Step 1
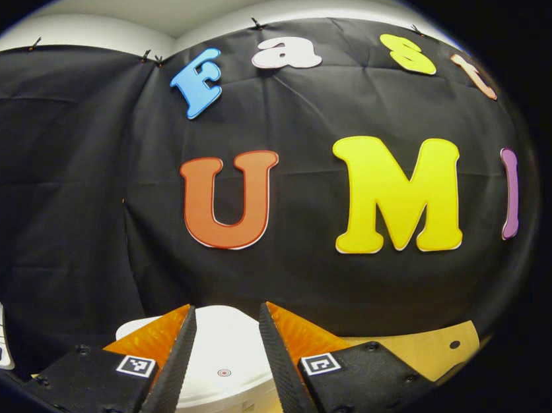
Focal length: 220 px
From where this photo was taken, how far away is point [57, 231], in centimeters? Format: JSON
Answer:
{"result_cm": 42.5}
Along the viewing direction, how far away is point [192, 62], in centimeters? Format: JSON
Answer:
{"result_cm": 61.5}
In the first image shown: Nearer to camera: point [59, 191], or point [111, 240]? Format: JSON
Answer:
{"result": "point [59, 191]"}
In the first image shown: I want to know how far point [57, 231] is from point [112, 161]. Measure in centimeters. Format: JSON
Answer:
{"result_cm": 37.3}
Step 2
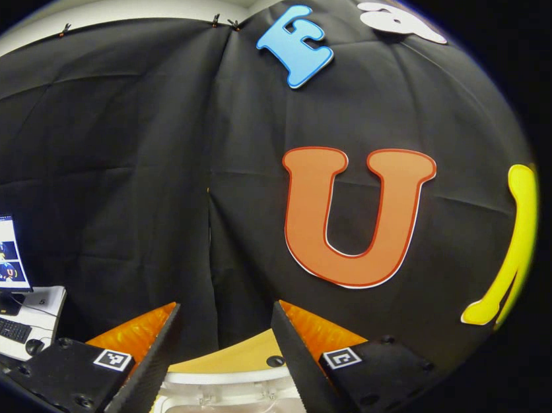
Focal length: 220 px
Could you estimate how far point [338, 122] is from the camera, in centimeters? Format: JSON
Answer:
{"result_cm": 38.3}
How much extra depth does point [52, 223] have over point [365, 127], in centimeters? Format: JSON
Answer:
{"result_cm": 5.9}
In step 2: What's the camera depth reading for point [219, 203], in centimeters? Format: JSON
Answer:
{"result_cm": 62.0}
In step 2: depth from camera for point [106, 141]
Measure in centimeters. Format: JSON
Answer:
{"result_cm": 45.9}
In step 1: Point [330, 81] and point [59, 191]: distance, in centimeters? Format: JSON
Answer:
{"result_cm": 95.7}
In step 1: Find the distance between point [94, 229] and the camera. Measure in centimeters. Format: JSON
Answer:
{"result_cm": 54.5}
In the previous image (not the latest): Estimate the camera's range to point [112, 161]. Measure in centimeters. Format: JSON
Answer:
{"result_cm": 59.9}
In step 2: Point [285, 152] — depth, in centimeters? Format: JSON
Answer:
{"result_cm": 48.7}
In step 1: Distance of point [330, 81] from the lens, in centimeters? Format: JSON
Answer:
{"result_cm": 48.6}
